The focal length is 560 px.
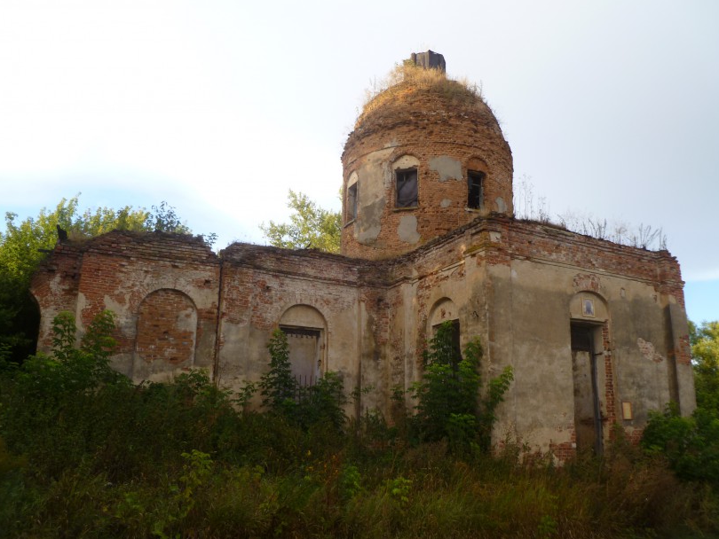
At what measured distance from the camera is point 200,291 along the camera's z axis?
1206 centimetres

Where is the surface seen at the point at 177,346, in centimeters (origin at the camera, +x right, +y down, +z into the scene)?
(-378, 160, 1166)

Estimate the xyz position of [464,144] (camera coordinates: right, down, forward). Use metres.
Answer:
(2.98, -3.53, 15.88)

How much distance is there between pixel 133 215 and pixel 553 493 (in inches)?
928

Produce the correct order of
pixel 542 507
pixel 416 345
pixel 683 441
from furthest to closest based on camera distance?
1. pixel 416 345
2. pixel 683 441
3. pixel 542 507

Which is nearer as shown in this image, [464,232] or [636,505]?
[636,505]

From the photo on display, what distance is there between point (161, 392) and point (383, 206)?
799 centimetres

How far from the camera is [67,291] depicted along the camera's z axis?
11585mm

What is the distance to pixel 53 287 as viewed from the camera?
11492 millimetres

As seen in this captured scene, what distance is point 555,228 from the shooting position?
37.8ft

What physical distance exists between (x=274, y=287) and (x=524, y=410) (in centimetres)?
599

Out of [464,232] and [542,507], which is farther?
[464,232]

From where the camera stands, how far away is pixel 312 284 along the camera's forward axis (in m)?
13.2

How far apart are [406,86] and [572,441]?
445 inches

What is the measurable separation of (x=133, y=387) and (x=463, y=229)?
7.05 metres

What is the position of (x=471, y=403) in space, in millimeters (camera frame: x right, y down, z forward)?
(2020, 2418, 10056)

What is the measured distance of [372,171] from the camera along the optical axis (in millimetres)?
16272

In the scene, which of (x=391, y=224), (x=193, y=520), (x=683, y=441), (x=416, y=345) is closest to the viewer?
(x=193, y=520)

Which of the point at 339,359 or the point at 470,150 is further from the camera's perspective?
the point at 470,150

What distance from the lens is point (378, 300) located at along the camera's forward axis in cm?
1384

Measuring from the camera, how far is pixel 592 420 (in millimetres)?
11803

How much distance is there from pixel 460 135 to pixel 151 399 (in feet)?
35.2

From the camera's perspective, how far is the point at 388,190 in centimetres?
1585
